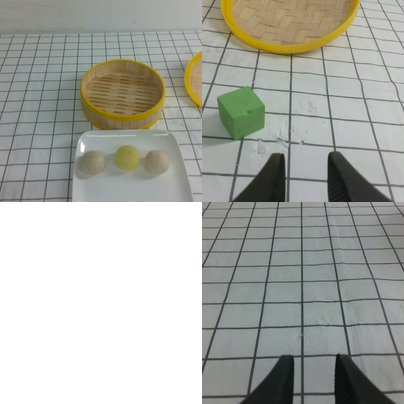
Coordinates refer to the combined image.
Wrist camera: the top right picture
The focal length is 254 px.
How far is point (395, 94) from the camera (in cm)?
34.0
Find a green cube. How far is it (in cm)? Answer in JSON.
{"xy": [241, 112], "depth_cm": 23.6}
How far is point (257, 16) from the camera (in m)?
0.417
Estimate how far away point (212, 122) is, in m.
0.268
